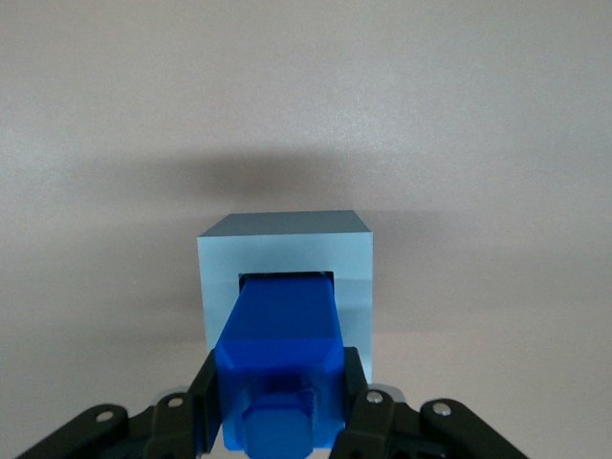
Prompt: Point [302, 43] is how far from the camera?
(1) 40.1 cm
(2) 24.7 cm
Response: 2

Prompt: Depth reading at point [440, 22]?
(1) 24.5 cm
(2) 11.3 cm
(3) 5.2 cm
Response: 1

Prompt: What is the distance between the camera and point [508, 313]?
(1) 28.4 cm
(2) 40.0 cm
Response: 1

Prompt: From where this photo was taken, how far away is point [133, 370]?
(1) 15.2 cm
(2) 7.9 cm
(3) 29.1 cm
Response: 3

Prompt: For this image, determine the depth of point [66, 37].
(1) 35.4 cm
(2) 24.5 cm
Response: 2

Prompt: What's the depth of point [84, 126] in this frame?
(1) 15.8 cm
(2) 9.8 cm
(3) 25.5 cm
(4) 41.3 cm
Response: 3

